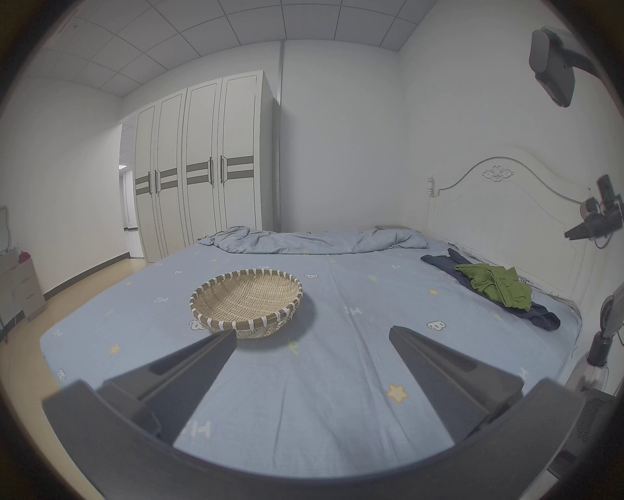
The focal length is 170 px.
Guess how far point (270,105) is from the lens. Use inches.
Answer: 54.0
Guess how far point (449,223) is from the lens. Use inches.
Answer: 43.3
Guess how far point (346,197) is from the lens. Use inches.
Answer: 72.7
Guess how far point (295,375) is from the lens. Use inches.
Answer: 10.1
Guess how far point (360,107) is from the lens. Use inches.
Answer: 59.6
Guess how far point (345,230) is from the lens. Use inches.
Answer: 47.7
